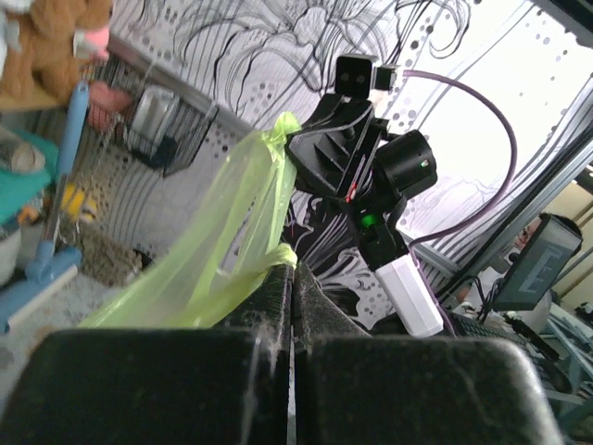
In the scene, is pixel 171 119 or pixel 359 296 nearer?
pixel 171 119

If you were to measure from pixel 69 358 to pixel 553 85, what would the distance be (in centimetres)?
88.5

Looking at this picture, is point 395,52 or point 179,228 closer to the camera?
point 395,52

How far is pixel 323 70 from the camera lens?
0.748m

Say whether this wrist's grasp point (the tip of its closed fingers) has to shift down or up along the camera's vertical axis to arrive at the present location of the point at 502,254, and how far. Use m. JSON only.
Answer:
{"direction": "down", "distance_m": 0.043}

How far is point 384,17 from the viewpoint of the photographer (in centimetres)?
69.6

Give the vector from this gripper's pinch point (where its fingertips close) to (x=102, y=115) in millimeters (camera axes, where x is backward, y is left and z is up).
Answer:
(-516, 361, 226)

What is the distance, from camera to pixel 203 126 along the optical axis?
2.646 feet

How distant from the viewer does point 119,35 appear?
0.788m

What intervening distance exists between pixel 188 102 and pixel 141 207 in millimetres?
317

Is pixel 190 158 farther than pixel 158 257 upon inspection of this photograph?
No

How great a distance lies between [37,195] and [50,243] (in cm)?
11.2

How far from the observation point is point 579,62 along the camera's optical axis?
67.0cm

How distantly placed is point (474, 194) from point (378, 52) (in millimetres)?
364

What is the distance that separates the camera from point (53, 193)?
24.55 inches

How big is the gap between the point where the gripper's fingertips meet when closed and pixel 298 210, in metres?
0.722

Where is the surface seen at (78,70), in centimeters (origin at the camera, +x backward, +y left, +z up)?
(-58.1, 35.6, 25.7)

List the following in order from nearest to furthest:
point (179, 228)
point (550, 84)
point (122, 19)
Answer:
1. point (550, 84)
2. point (122, 19)
3. point (179, 228)

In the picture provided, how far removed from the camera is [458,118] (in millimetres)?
735

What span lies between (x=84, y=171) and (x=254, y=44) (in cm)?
54.8

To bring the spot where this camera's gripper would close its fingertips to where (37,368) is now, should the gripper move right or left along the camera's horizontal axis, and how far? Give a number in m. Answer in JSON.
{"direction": "left", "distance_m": 0.022}

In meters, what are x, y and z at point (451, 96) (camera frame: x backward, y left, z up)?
(-0.724, -0.315, 0.267)

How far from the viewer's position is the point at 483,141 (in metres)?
0.742

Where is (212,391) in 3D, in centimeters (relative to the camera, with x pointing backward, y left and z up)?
(-3.2, 0.7, -1.4)

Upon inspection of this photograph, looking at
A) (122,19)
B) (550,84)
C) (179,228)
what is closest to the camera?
(550,84)

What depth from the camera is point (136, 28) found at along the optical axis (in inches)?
30.60

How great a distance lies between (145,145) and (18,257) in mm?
313
